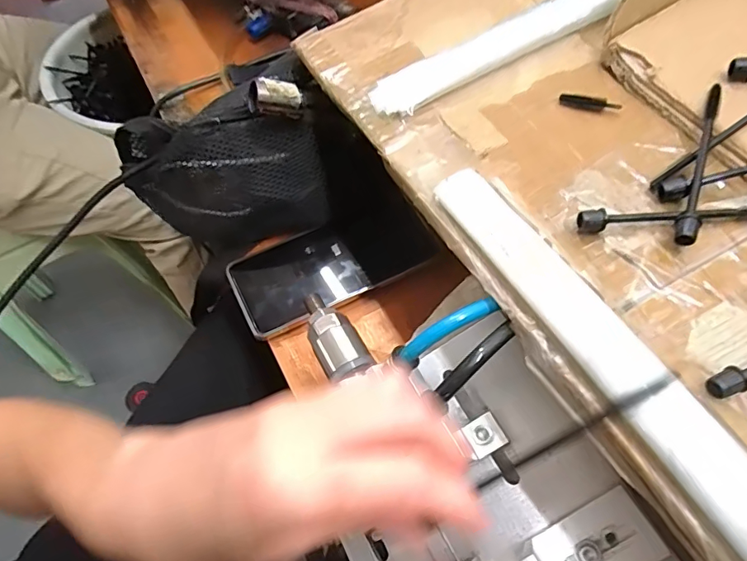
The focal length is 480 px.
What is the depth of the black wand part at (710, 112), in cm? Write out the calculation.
Opposite edges: (721, 86), (680, 246)
Real size ≈ 8.3 cm
Size in the image = sqrt((721 - 680)^2 + (246 - 86)^2) = 165 px
Distance from the camera = focal length * real size / size in the image = 480 * 8.3 / 165 = 24.1 cm
